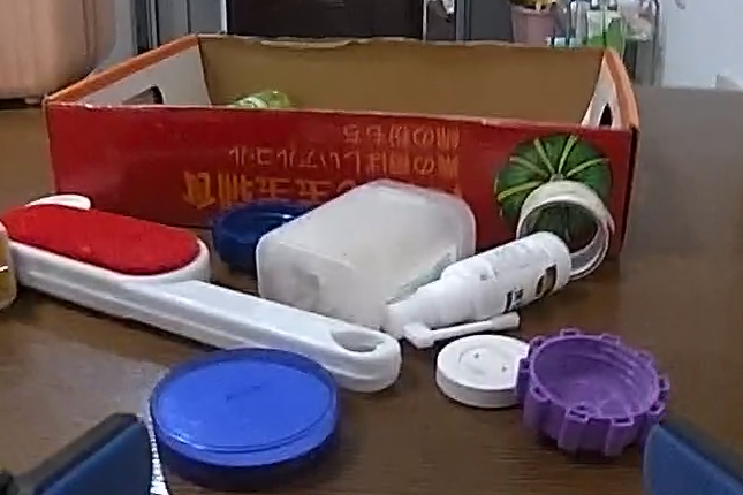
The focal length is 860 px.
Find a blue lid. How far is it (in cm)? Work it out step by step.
Pixel: (229, 410)
Endpoints: (150, 410), (336, 410)
Span in pixels = 336 - 150 = 186 px
Real span ≈ 6.5 cm
Depth = focal length × real span / span in pixels = 860 × 6.5 / 186 = 30.1 cm
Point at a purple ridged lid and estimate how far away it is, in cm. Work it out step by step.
Pixel: (594, 394)
Endpoints: (518, 383), (665, 404)
Span in pixels = √((665 - 518)² + (404 - 383)²) = 148 px
Real span ≈ 5.1 cm
Depth = focal length × real span / span in pixels = 860 × 5.1 / 148 = 29.6 cm
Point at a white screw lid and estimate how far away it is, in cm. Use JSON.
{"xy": [479, 368], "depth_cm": 31.9}
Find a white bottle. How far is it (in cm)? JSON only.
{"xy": [479, 290], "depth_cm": 35.5}
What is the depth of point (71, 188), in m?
0.47
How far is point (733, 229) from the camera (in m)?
0.47
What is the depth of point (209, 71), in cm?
66.2
